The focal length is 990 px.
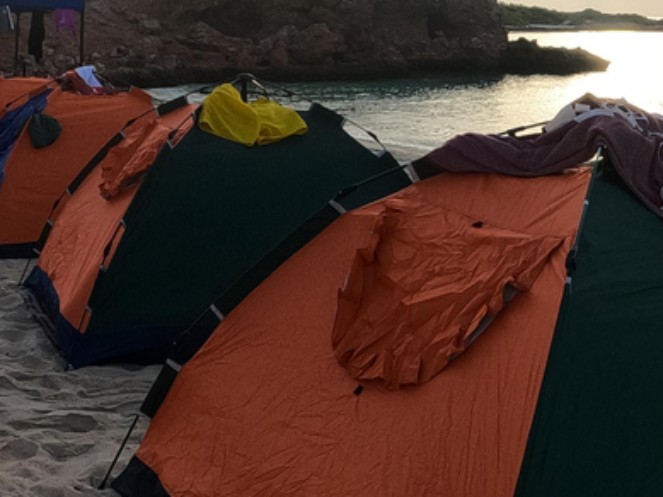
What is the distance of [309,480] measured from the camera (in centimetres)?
363

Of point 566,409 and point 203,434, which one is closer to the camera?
point 566,409

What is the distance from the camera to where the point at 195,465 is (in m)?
4.12

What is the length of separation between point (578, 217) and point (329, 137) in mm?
3324

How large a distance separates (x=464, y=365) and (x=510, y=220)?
741mm

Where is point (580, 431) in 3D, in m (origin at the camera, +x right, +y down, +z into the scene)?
(0.76, 0.56, 3.15)

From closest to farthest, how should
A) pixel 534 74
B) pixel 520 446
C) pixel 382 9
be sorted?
pixel 520 446 < pixel 382 9 < pixel 534 74

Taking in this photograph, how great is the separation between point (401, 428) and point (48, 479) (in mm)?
1975

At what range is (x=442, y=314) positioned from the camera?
3.58 meters

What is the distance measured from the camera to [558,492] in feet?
10.1

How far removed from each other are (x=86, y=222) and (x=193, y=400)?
9.71 ft

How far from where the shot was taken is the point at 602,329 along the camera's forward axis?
10.9 ft

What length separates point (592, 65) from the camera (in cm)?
7724

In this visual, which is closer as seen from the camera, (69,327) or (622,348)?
(622,348)

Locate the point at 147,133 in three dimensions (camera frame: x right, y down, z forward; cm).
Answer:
(-131, -82, 693)

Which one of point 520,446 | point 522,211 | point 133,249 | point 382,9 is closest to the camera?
point 520,446

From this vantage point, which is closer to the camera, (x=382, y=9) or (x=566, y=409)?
(x=566, y=409)

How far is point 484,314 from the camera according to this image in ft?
11.3

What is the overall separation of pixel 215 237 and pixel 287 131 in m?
0.88

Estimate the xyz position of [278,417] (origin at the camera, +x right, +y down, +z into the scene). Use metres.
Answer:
(-0.21, 0.67, 3.92)

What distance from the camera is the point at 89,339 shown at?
6065mm

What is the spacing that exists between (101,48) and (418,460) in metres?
48.3

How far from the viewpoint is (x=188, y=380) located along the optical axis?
14.3 feet
